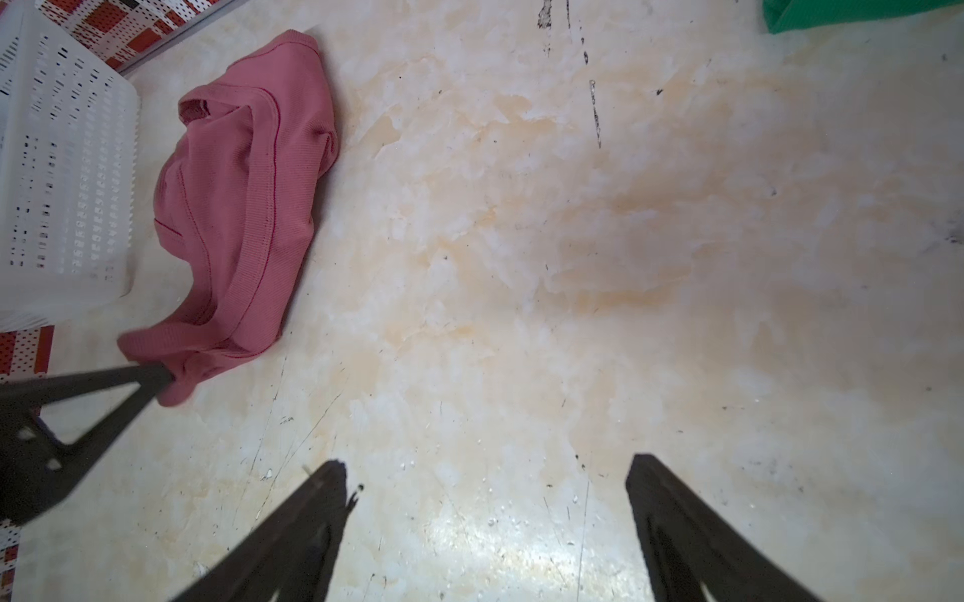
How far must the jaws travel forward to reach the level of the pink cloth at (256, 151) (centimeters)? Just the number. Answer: 24.8
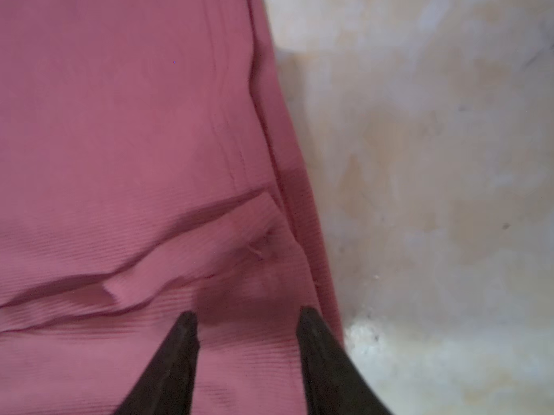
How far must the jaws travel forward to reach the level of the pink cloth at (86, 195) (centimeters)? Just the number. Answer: 4.1
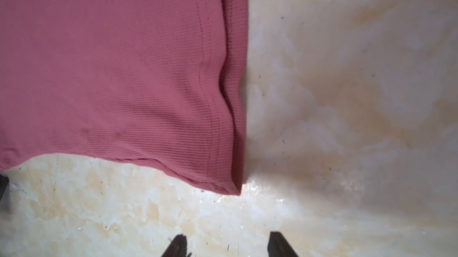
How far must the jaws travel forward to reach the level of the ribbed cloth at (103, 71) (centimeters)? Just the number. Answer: 9.2
